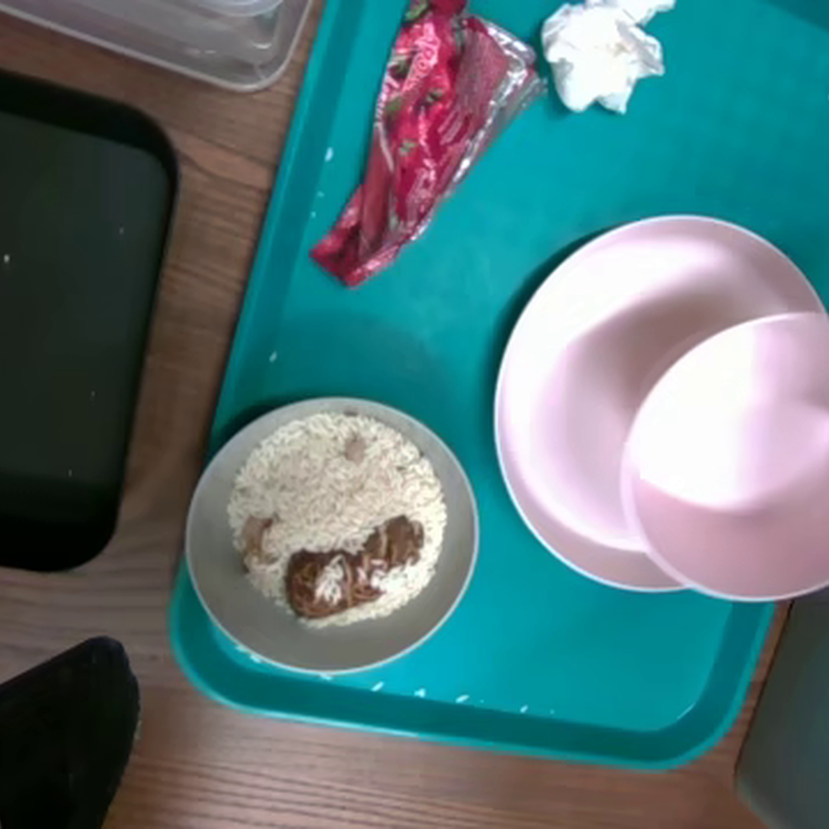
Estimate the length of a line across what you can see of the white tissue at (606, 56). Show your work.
Physical span ≈ 5.3 cm
Opposite edges: (546, 56), (662, 56)
Span in pixels = 662 − 546 = 116 px
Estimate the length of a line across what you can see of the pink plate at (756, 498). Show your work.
Physical span ≈ 12.7 cm
Opposite edges: (738, 598), (801, 315)
Span in pixels = √((801 − 738)² + (598 − 315)²) = 290 px
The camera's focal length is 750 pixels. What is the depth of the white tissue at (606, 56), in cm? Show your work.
Depth = focal length × physical span ÷ span in pixels = 750 × 5.3 ÷ 116 = 34.3 cm
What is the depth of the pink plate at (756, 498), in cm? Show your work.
Depth = focal length × physical span ÷ span in pixels = 750 × 12.7 ÷ 290 = 32.8 cm
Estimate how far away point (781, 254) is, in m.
0.37
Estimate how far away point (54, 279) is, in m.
0.31
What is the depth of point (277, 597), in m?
0.34
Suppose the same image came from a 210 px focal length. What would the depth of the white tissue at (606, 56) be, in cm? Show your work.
Depth = focal length × physical span ÷ span in pixels = 210 × 5.3 ÷ 116 = 9.6 cm
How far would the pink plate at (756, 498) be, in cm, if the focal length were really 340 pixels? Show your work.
Depth = focal length × physical span ÷ span in pixels = 340 × 12.7 ÷ 290 = 14.9 cm
